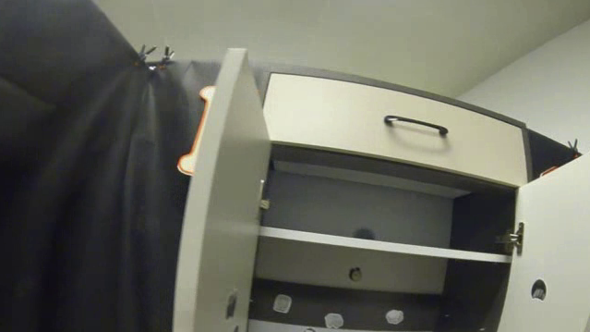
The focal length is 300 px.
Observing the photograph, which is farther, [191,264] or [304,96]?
[304,96]

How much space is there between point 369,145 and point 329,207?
10.75 inches

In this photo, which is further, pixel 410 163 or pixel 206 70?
pixel 206 70

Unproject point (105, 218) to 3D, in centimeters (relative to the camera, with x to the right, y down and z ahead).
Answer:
(-46.6, 12.2, 60.9)

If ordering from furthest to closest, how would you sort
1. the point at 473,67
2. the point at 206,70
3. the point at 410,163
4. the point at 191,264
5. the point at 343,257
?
1. the point at 473,67
2. the point at 206,70
3. the point at 343,257
4. the point at 410,163
5. the point at 191,264

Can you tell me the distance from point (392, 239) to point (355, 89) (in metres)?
0.417

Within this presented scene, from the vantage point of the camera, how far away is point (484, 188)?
1.646 feet

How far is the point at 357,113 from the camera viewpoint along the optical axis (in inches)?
18.54

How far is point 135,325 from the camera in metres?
0.582

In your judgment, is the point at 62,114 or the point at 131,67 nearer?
the point at 62,114

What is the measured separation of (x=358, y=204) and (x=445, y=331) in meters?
0.428

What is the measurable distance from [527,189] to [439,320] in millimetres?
433

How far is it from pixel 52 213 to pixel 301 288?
60.2 centimetres

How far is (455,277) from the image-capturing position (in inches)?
23.60

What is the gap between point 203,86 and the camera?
89.7 centimetres

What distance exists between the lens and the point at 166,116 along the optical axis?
0.834 m

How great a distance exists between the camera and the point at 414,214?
685 millimetres

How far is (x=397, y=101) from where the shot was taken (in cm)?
48.4

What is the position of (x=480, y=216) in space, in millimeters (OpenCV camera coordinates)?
(434, 111, 584)

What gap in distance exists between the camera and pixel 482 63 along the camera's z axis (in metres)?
1.800

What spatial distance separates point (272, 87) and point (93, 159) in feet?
1.599

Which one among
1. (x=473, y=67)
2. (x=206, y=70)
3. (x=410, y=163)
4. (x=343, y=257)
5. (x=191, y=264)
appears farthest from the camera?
(x=473, y=67)

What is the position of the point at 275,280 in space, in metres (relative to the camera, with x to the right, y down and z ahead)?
(-0.044, 0.289, 0.613)
